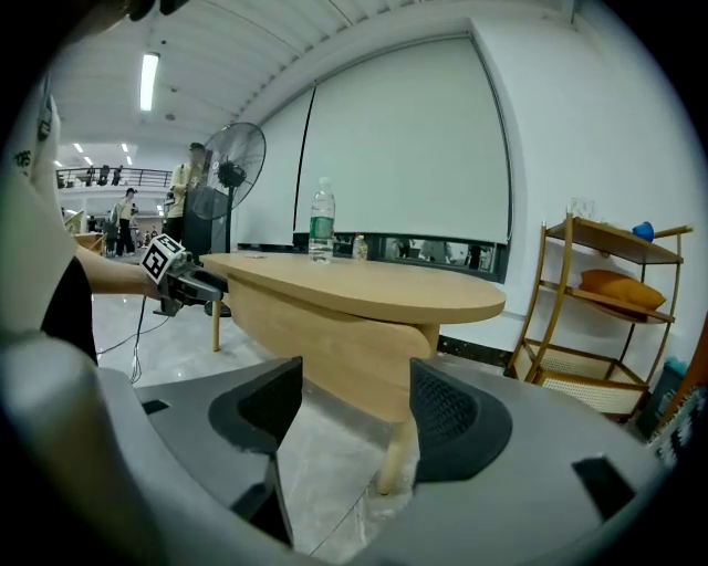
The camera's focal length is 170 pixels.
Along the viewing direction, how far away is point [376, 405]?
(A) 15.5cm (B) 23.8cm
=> A
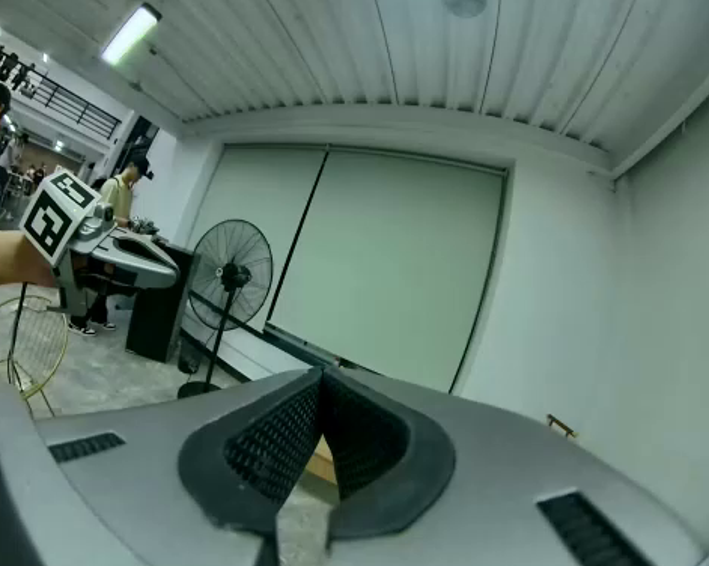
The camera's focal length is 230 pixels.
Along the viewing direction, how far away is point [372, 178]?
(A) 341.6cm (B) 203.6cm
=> B
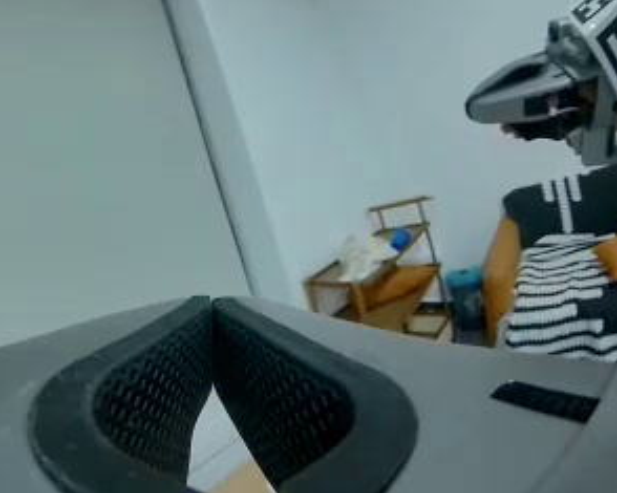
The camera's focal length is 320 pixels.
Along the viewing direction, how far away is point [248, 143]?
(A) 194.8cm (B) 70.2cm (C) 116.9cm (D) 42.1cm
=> C
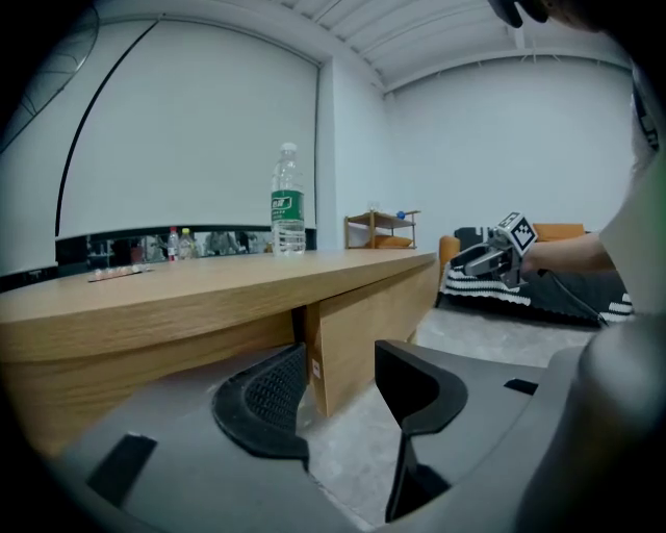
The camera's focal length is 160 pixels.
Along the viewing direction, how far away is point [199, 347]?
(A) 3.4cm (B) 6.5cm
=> B
